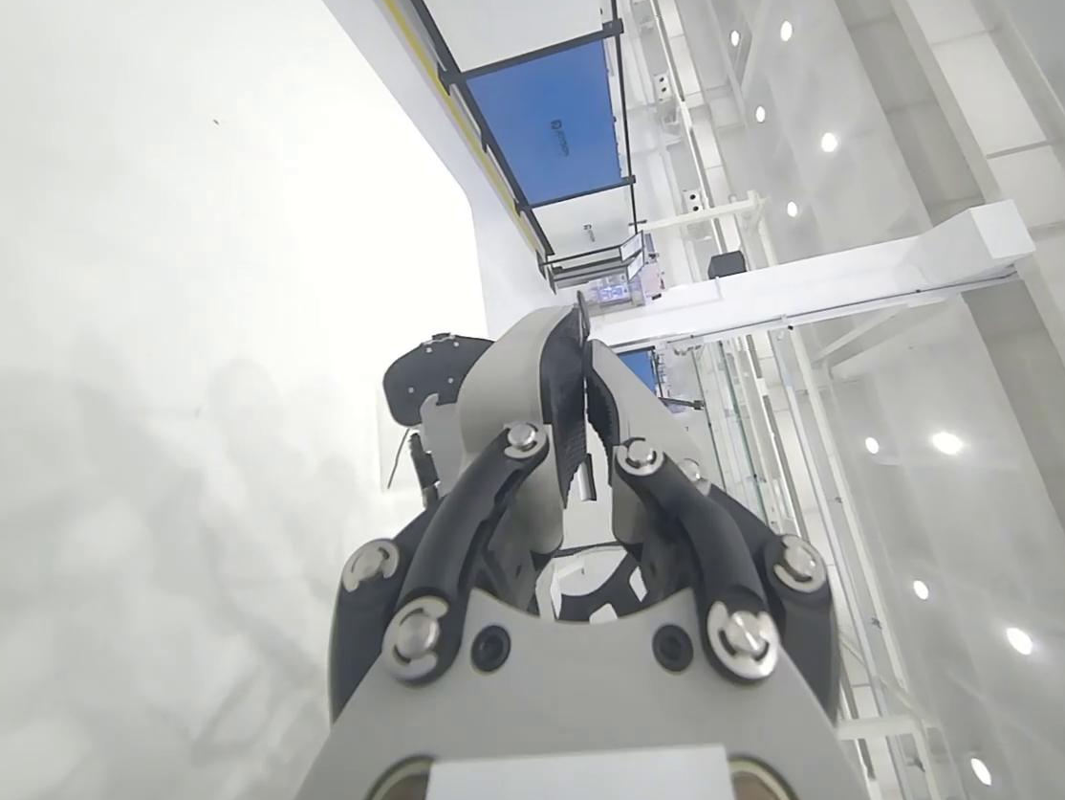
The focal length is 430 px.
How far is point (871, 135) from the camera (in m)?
3.412
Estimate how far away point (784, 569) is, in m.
0.071
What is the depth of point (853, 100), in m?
3.493
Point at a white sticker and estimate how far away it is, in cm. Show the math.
Location: (646, 781)
Endpoints: (429, 781), (729, 781)
Size in the image = 729 − 429 = 300 px
Physical size ≈ 3.3 cm
Distance = focal length × physical size / size in the image = 430 × 3.3 / 300 = 4.7 cm
